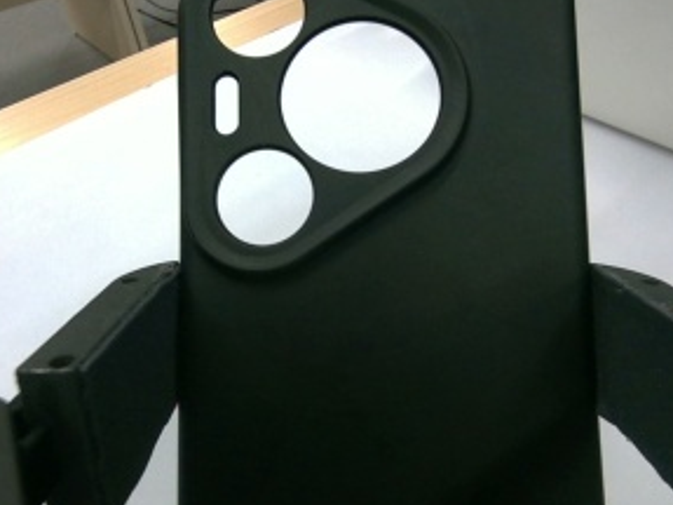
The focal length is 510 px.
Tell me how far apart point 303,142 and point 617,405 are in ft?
0.867

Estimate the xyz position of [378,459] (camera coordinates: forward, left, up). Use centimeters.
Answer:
(8.4, -0.7, -3.4)

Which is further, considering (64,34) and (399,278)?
(64,34)

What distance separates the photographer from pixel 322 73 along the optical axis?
0.379 m

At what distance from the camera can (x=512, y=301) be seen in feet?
0.280

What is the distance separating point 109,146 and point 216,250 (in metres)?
0.273

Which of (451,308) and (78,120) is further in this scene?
(78,120)

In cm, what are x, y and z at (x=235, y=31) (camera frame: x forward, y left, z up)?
(46.6, 9.3, 20.3)

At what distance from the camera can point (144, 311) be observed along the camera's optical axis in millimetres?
78

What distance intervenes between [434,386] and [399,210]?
0.099 feet

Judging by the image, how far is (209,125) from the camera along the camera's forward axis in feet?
0.283

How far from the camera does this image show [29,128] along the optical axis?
1.218ft

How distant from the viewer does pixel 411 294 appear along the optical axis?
8.5 cm

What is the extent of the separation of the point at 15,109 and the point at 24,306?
23.2 cm

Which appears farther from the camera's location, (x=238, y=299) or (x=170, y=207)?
(x=170, y=207)

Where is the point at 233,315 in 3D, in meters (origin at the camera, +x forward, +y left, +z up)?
(0.086, 0.018, -0.011)

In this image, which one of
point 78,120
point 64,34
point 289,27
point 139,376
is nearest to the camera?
point 139,376

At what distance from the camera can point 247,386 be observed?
85 millimetres

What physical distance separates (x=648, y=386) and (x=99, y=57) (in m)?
2.064

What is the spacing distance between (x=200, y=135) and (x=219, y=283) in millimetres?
25

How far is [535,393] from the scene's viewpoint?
0.280 ft

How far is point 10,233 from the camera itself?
26.9 cm

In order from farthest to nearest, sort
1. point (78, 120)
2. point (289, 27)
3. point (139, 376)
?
point (289, 27) > point (78, 120) > point (139, 376)
